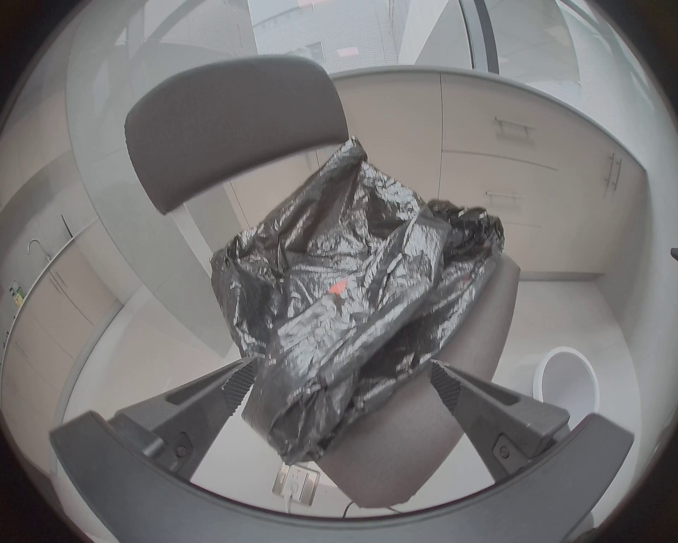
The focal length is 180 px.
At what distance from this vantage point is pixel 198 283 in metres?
0.562

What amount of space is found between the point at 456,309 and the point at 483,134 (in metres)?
0.545

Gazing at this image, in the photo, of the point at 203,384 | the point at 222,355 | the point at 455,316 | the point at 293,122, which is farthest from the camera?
the point at 222,355

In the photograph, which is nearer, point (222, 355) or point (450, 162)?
point (450, 162)

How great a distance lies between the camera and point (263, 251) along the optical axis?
0.865ft

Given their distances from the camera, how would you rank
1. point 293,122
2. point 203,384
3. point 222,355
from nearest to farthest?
point 203,384 < point 293,122 < point 222,355

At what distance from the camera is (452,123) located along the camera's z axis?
1.174 feet

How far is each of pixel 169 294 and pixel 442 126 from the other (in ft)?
3.111

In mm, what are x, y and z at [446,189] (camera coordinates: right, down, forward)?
(340, -257, 489)

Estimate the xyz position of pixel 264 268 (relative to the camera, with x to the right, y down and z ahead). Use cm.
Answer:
(-10.4, -0.5, 25.0)

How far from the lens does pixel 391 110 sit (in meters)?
0.379

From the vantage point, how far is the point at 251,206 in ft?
2.162

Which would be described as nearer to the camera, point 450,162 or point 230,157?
point 230,157

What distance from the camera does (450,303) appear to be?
0.540 ft

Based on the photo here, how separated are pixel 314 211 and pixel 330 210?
1.35 inches

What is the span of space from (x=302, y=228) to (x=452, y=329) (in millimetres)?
243

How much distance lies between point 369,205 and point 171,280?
62.3cm

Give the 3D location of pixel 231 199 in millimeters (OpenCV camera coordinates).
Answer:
(-421, -288, 638)

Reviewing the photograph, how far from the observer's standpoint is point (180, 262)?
1.609 ft

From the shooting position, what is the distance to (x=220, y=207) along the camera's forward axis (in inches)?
24.28

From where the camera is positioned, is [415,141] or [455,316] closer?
[455,316]

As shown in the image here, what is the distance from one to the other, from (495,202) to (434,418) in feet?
2.170

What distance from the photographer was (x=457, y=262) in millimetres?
195
